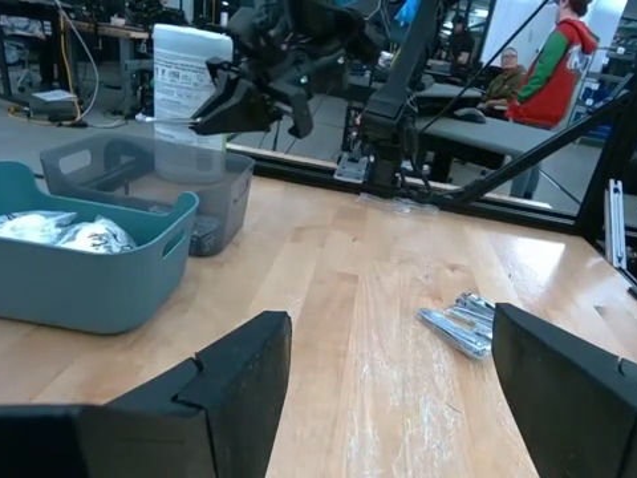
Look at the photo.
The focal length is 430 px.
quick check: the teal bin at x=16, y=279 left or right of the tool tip left
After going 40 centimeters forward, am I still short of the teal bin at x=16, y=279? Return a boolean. false
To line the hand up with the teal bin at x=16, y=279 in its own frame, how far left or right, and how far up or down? 24.2 centimeters left and 6.8 centimeters down
